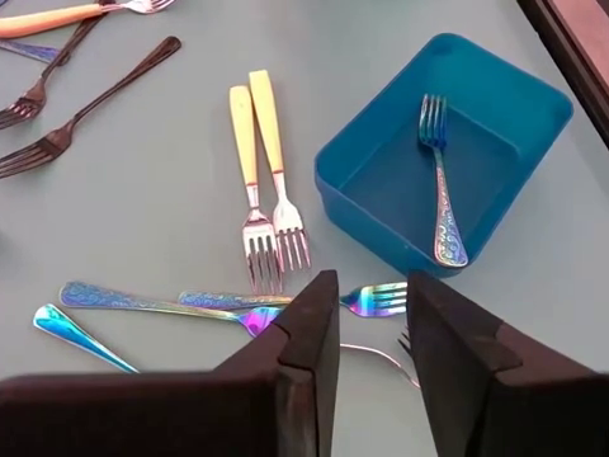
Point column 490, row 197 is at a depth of 34.5 centimetres.
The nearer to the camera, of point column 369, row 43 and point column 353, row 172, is point column 353, row 172.
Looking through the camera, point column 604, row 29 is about 157.9 centimetres away.
